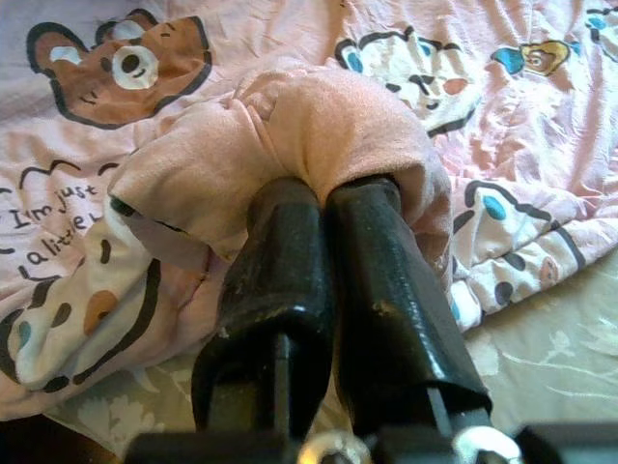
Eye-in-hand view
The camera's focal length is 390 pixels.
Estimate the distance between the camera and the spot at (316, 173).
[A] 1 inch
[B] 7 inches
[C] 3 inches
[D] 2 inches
C
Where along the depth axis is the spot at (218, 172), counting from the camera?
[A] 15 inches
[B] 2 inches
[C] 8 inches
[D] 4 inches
D
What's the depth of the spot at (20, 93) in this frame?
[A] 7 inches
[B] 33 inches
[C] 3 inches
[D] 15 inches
D
